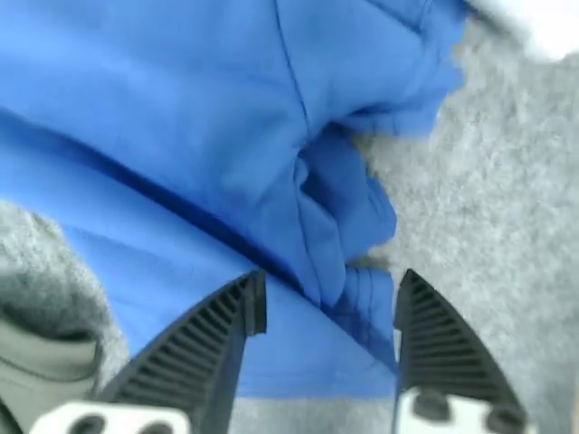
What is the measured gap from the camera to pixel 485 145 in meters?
0.194

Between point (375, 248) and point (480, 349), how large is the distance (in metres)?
0.111

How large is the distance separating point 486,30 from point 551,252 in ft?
0.364

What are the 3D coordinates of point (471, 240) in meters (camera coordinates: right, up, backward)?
(0.090, -0.011, -0.201)

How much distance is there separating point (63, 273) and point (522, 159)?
0.230 m

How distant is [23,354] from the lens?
0.185 metres

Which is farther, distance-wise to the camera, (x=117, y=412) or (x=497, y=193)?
(x=497, y=193)

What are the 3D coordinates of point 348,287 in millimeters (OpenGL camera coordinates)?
(28, -32, -188)

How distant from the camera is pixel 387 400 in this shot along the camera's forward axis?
215mm

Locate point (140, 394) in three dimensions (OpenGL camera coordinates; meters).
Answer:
(-0.029, -0.035, -0.081)

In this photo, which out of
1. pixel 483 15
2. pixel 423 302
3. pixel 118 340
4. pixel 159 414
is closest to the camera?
pixel 159 414

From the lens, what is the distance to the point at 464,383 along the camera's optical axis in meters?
0.082

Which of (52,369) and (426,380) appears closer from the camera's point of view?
(426,380)

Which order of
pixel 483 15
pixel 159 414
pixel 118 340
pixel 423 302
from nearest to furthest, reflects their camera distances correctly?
1. pixel 159 414
2. pixel 423 302
3. pixel 483 15
4. pixel 118 340

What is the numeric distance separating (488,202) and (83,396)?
0.714 feet

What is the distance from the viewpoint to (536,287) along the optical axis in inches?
8.06

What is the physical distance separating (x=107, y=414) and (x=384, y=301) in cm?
14.1

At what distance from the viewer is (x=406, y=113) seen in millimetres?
181

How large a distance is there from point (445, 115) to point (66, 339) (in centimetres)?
21.2

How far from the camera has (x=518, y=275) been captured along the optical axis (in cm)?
20.4

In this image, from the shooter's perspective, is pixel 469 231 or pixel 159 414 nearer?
pixel 159 414

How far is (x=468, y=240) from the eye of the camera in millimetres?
201

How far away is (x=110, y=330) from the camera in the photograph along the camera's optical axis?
209 millimetres
